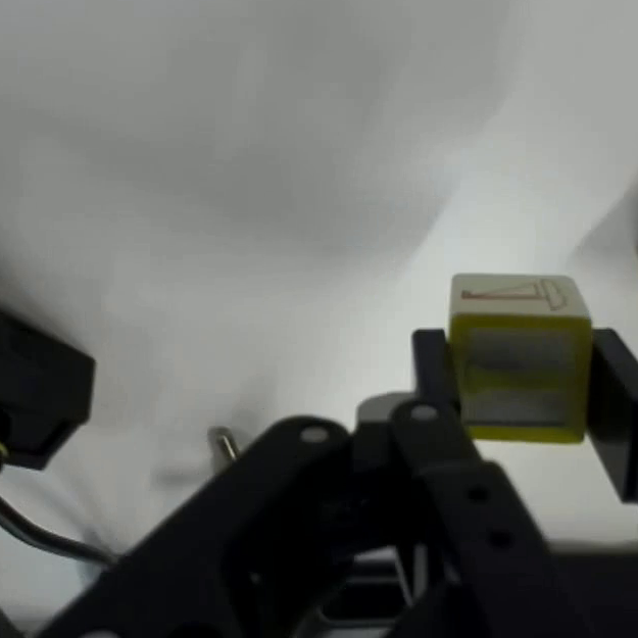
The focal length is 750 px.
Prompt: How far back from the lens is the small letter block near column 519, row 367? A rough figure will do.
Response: about 0.16 m

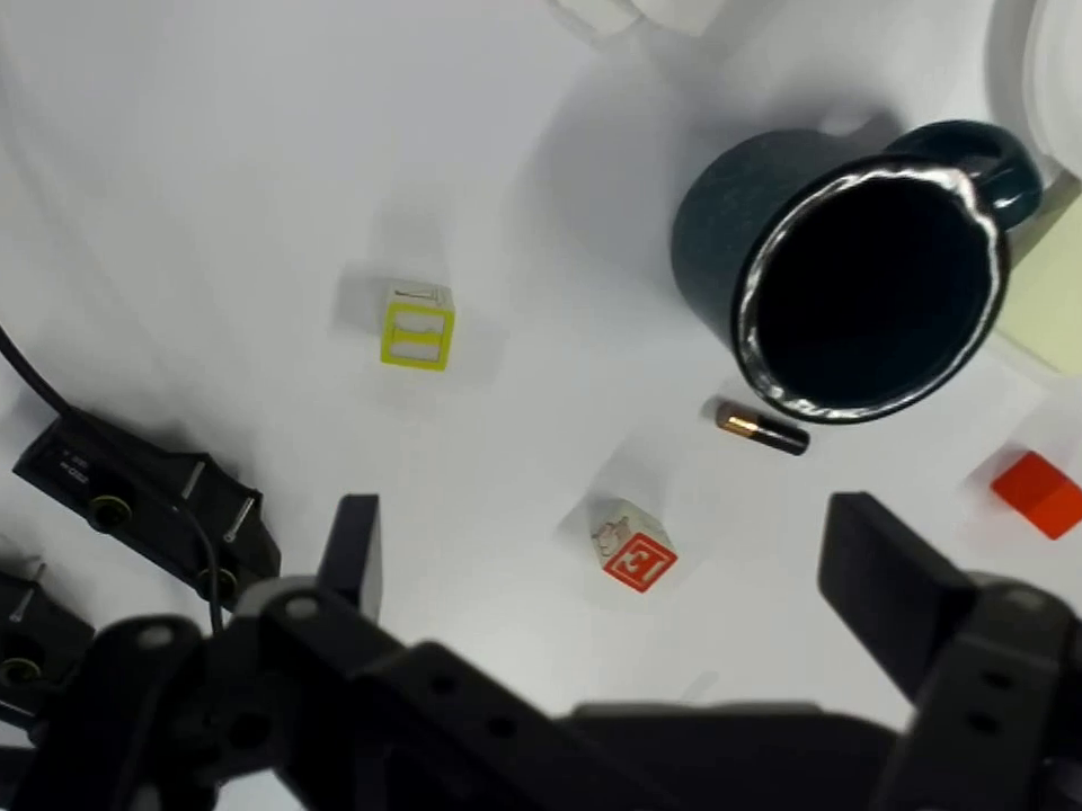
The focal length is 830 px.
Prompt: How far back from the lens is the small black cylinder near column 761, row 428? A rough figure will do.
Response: about 0.42 m

